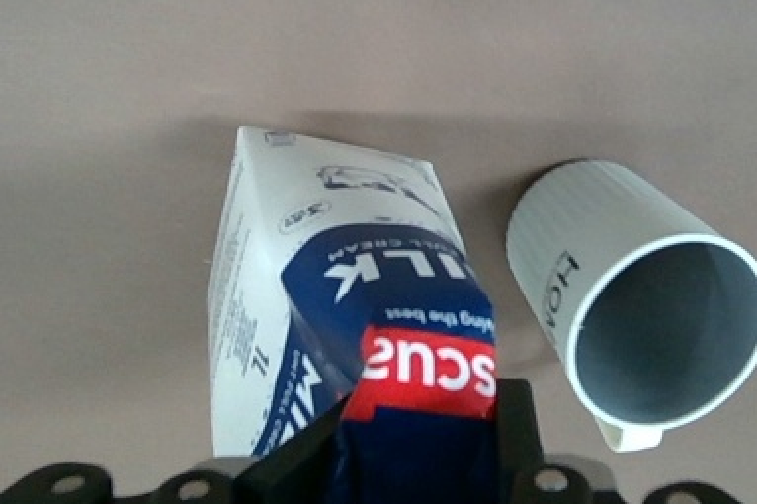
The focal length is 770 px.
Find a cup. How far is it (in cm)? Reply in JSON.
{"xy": [674, 291], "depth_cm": 34.4}
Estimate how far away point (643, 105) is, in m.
0.359
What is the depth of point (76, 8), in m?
0.291
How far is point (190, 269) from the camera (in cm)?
33.4
